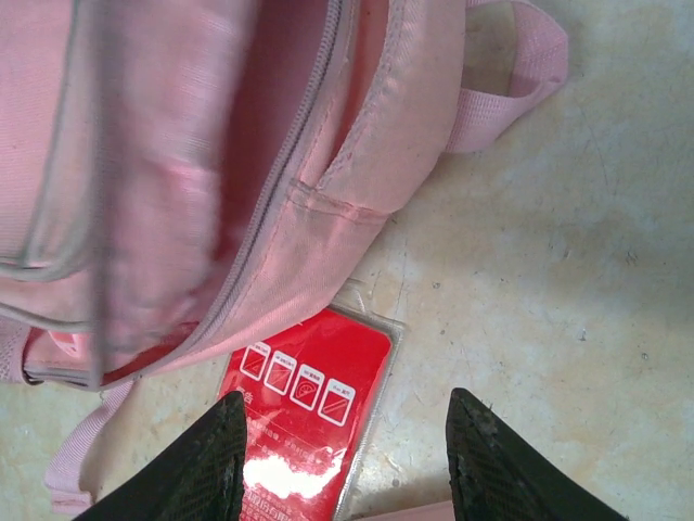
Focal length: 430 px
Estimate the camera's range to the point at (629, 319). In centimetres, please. 15.6
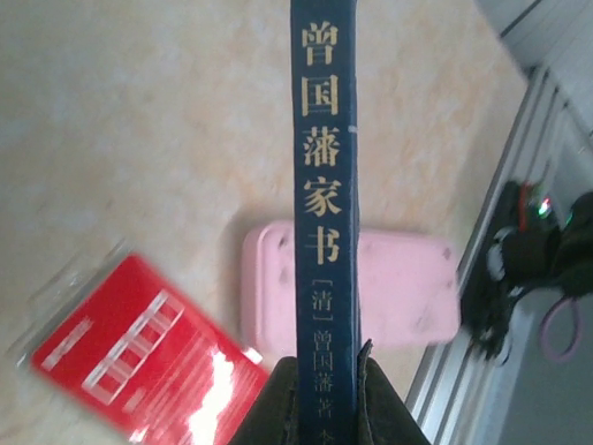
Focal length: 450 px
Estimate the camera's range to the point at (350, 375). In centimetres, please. 7.4
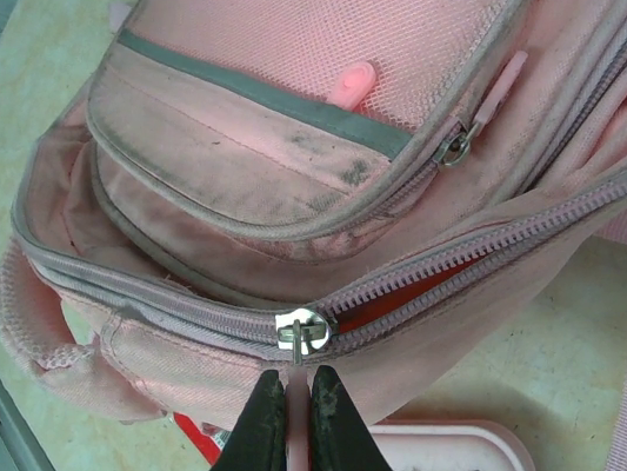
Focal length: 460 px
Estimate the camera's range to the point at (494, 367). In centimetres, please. 19.2
